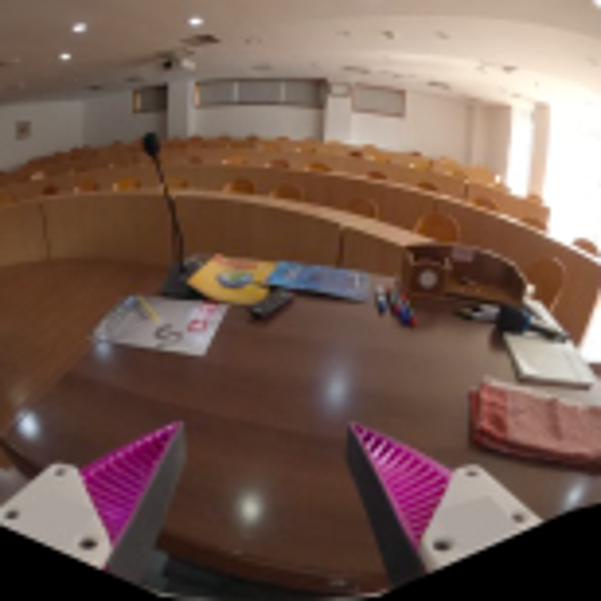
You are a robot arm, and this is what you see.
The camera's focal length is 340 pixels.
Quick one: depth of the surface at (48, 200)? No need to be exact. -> 273 centimeters
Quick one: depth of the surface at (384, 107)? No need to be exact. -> 599 centimeters
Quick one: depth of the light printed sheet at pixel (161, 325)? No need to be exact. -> 71 centimeters
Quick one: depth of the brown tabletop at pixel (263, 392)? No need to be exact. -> 57 centimeters
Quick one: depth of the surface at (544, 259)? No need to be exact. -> 194 centimeters
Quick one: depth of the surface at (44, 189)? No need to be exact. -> 324 centimeters
